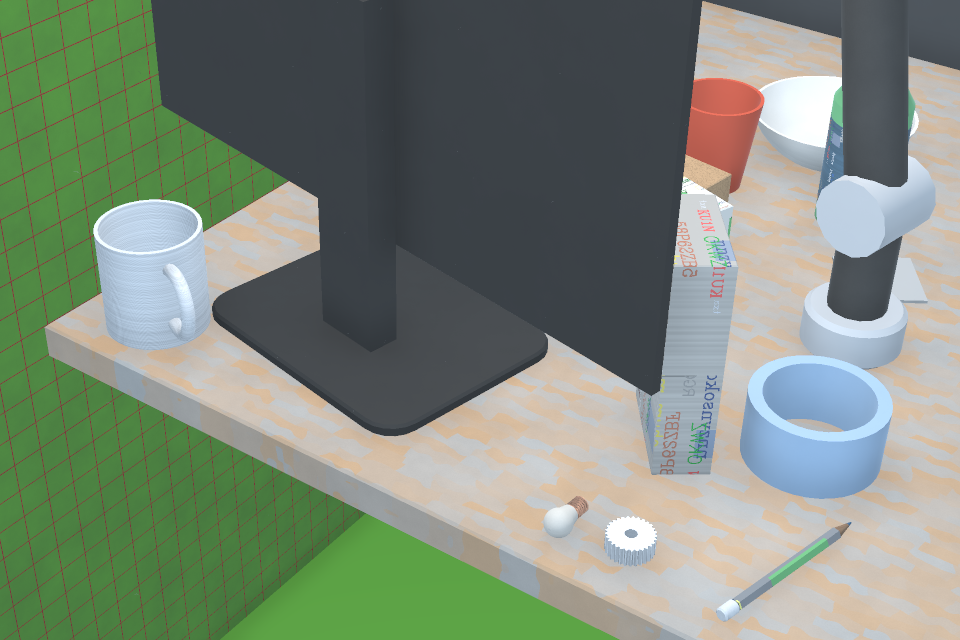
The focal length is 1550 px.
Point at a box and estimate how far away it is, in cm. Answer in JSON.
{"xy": [692, 344], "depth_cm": 97.3}
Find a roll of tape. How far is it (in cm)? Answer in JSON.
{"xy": [811, 451], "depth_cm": 99.7}
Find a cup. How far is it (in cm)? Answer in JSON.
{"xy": [723, 131], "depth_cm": 130.3}
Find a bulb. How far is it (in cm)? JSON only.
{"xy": [564, 517], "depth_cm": 96.9}
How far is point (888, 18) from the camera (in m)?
1.018
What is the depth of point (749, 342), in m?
1.164
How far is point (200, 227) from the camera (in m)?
1.124
